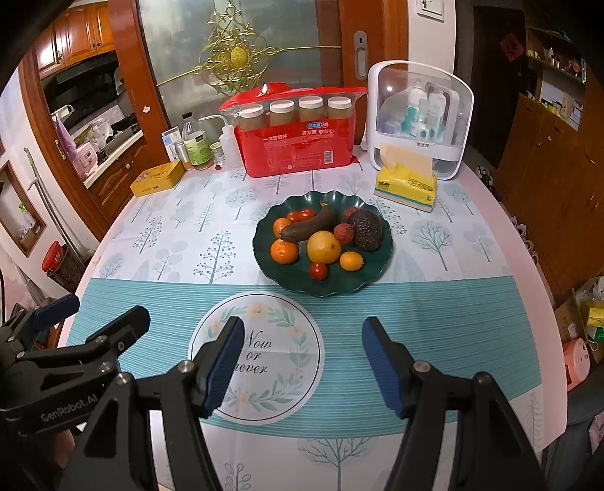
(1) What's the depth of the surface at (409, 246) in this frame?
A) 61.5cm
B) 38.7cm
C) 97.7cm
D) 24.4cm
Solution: B
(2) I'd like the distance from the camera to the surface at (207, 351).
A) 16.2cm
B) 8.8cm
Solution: B
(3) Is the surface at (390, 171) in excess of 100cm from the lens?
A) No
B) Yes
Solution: A
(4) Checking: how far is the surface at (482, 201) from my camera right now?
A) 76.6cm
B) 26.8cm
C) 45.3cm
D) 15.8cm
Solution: C
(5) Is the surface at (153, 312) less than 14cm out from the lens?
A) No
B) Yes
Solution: A
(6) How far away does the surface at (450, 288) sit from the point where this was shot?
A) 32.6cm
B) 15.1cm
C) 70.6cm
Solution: A
